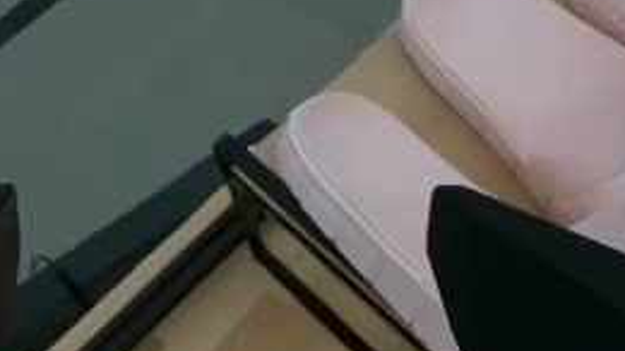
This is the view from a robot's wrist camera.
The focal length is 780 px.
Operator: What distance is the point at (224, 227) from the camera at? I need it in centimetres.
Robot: 55.7
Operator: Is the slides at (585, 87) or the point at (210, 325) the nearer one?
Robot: slides at (585, 87)
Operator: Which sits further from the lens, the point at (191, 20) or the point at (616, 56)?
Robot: point at (191, 20)
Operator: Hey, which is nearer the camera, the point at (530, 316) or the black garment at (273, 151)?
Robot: Not in frame.
